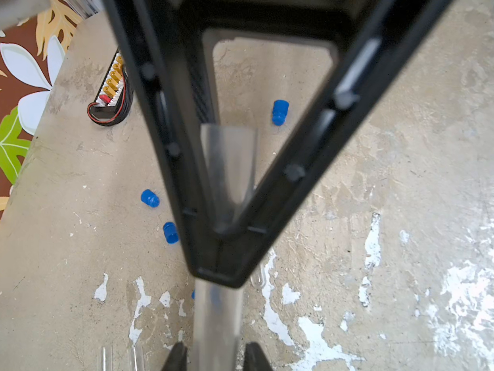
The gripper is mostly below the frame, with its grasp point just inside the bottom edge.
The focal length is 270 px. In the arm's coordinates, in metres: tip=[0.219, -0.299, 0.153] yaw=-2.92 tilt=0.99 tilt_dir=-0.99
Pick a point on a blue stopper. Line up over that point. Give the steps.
Blue stopper: at (280, 107)
Where the gripper would land: (215, 358)
Gap right in the image ≈ 0.012 m
Gap up in the image ≈ 0.209 m
Image right, in the arm's axes = (cos(yaw), sin(yaw)) = (cos(-2.92), sin(-2.92)) = (-0.976, -0.220)
Image up, in the arm's axes = (-sin(yaw), cos(yaw)) = (0.220, -0.976)
Move = gap right × image right + gap up × image up = 0.012 × (-0.976, -0.220) + 0.209 × (0.220, -0.976) = (0.034, -0.207) m
New position = tip + move = (0.219, -0.299) + (0.034, -0.207) = (0.253, -0.506) m
Distance to move = √(0.034² + (-0.207)²) = 0.210 m
Lined up to begin with (within 0.02 m)? 0.210 ≥ 0.02, so no
